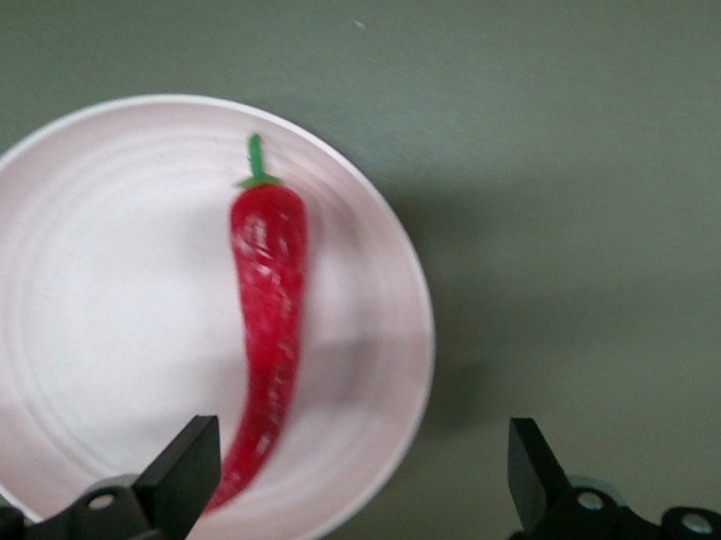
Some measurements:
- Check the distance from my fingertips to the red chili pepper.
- 0.058 m
